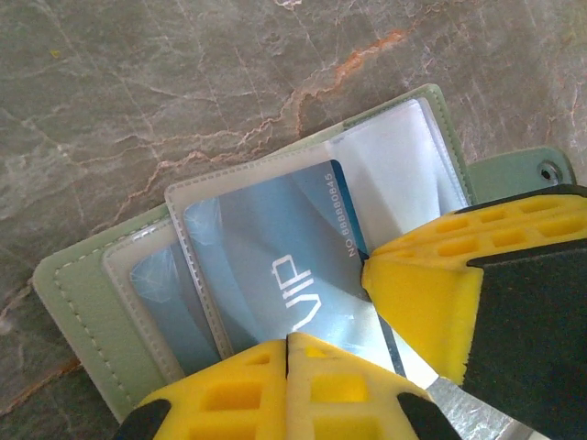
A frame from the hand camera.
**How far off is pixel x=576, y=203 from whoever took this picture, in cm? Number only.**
9.9

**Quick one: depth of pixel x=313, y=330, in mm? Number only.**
105

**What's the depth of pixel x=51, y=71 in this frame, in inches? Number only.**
3.2

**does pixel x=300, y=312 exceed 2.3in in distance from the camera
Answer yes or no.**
yes

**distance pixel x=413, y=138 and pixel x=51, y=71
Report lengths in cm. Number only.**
12.5

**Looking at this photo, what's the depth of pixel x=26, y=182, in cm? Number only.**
7.7

